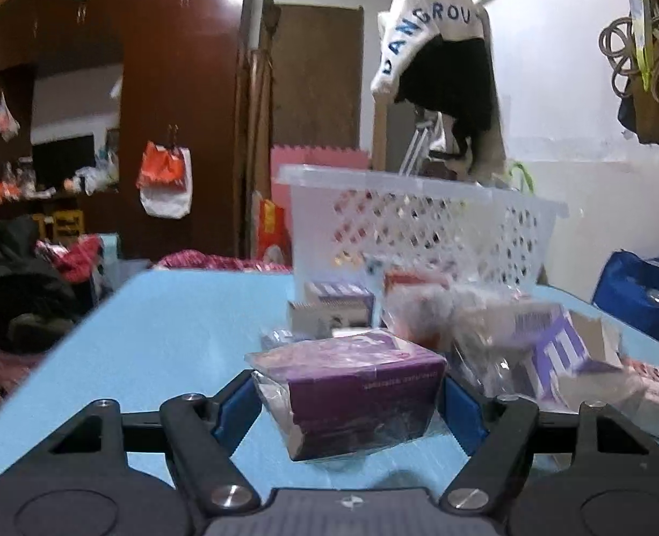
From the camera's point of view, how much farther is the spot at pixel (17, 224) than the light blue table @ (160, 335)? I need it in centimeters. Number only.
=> 59
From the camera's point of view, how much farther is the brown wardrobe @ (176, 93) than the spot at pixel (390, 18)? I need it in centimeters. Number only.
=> 98
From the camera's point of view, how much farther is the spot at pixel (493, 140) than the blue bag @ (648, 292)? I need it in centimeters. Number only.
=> 75
